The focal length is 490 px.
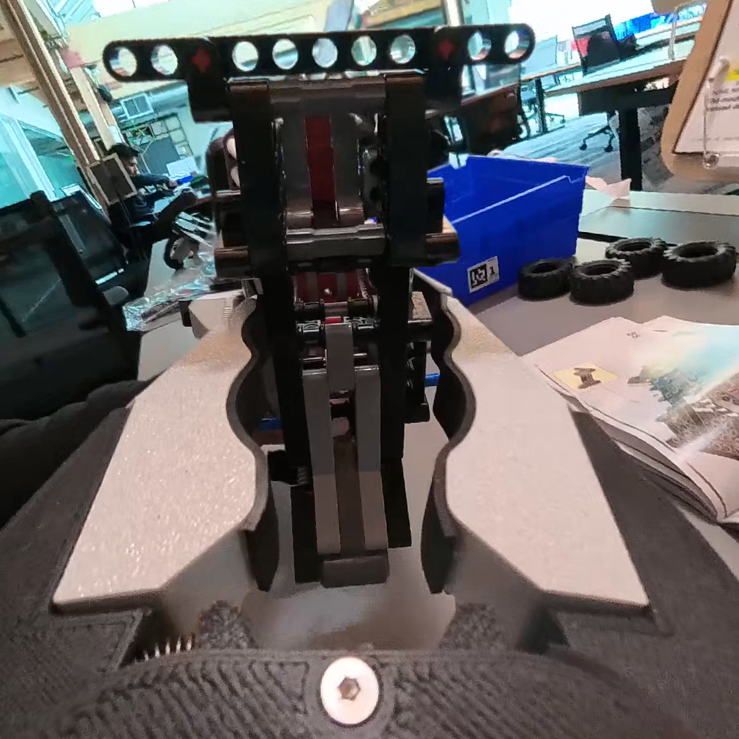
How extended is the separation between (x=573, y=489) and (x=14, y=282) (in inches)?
63.46

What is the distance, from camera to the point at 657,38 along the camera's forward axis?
12.815 ft

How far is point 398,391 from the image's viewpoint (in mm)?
142

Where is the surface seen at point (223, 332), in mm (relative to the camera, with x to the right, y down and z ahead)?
(-34, -9, 112)

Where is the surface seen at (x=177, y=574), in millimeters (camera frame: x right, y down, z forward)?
(-25, 26, 64)

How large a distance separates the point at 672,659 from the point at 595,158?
4.963 m

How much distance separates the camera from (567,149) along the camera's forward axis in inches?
188.78

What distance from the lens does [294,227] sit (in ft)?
0.379

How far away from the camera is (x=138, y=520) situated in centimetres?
7.1

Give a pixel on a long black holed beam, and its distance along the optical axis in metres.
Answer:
(315,54), 0.103 metres

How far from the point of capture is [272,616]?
0.884ft

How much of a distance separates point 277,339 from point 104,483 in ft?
0.202

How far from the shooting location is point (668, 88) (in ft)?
6.019

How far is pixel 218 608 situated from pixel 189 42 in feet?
0.345

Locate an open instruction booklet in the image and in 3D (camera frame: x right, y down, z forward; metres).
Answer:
(717, 415), at (0.185, 0.023, 0.276)

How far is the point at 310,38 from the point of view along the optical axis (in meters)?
0.101

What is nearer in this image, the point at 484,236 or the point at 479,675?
the point at 479,675

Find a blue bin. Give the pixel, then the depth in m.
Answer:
(513,216), 0.516 m
